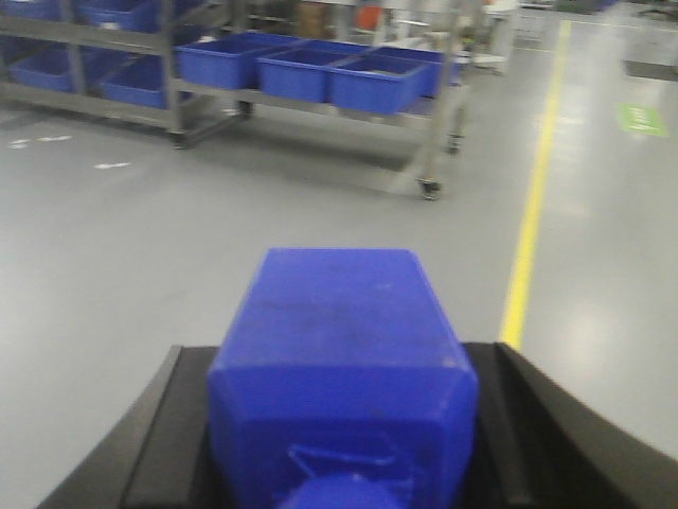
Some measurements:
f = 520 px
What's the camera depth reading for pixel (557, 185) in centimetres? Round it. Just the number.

269

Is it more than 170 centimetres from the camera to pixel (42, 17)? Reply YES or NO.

YES.

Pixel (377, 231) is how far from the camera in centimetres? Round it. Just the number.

222

